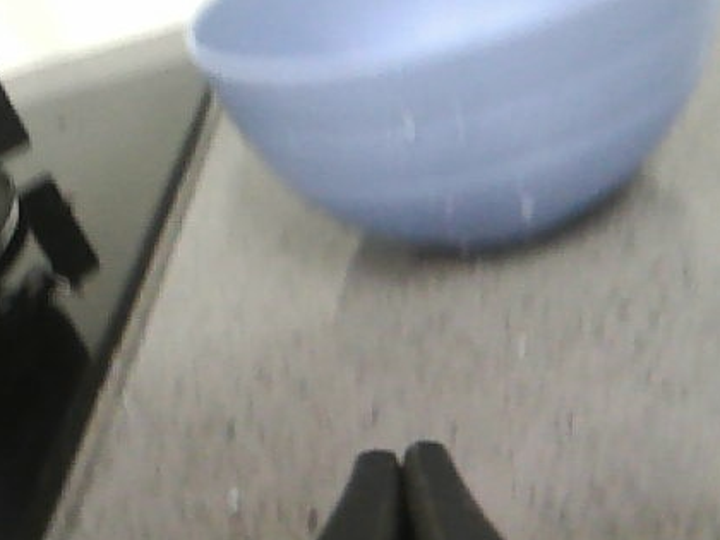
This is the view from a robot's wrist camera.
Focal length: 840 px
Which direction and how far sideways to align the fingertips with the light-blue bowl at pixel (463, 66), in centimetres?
It's 1 centimetre right.
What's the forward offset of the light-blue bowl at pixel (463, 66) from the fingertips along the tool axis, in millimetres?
About 69 millimetres along the axis.
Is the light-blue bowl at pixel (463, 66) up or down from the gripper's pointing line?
It's up.
